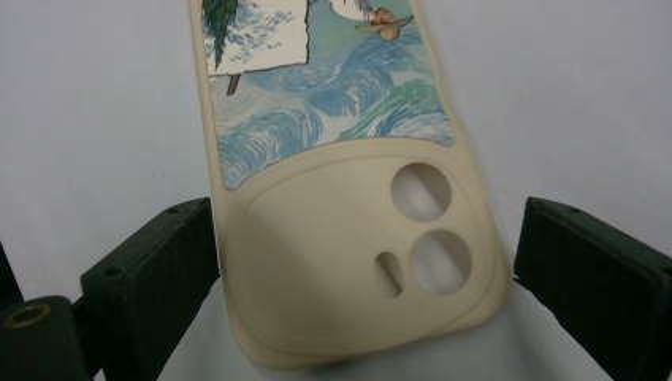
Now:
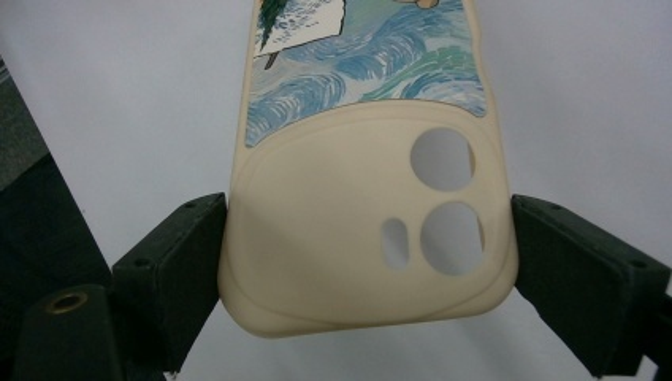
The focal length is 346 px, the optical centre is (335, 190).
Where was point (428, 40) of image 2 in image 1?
moved
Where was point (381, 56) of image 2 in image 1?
moved
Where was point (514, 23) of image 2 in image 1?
out of view
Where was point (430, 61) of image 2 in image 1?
moved
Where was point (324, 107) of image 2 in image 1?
moved
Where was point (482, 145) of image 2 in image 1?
moved
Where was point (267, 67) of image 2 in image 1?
moved
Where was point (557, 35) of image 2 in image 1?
out of view
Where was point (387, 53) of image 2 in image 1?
moved
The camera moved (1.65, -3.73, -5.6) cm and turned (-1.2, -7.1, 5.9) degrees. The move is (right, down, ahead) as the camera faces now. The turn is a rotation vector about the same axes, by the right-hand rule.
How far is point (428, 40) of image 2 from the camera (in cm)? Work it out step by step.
Same point in image 1: it moved, so can't triangulate
Depth by eye ≈ 9.4 cm
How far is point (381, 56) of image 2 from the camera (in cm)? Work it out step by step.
Same point in image 1: it moved, so can't triangulate
Depth by eye ≈ 9.4 cm
